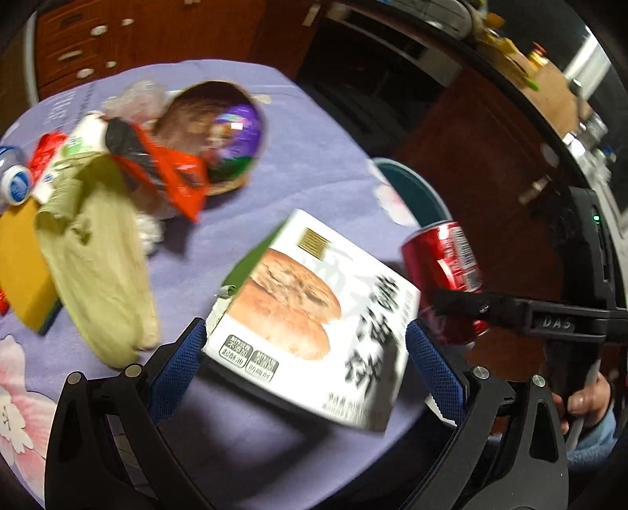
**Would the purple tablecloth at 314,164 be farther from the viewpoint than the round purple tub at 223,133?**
Yes.

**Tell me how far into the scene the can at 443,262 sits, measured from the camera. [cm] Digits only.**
17.1

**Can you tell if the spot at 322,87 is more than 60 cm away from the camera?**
Yes.

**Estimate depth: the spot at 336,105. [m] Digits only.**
0.736

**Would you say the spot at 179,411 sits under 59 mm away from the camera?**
No.

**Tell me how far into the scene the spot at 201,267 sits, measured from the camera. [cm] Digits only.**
17.6

